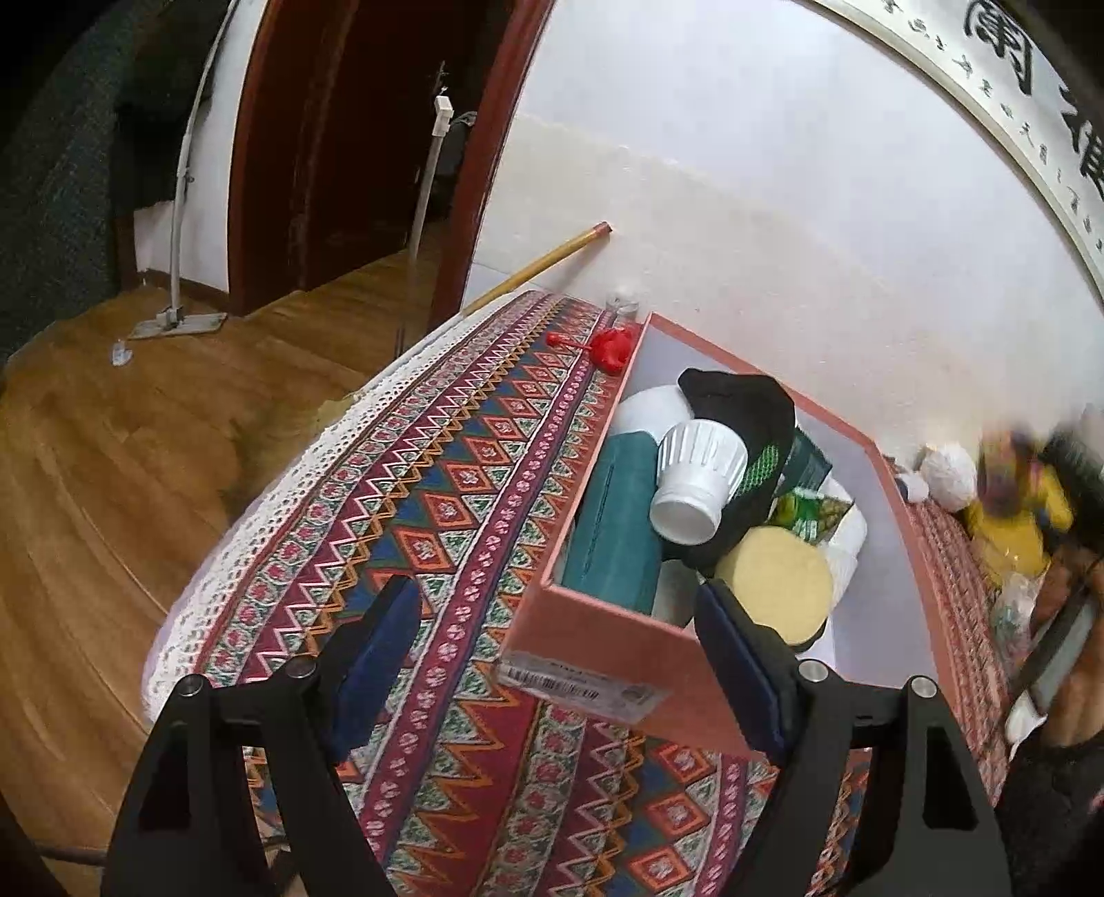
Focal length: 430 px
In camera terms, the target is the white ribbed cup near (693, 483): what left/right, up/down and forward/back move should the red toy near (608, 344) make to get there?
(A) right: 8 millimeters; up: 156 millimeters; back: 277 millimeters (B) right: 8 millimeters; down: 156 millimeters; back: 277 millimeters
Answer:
B
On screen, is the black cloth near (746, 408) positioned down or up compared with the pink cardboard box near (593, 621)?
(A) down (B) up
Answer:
B
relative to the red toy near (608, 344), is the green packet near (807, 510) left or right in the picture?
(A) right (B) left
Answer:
A
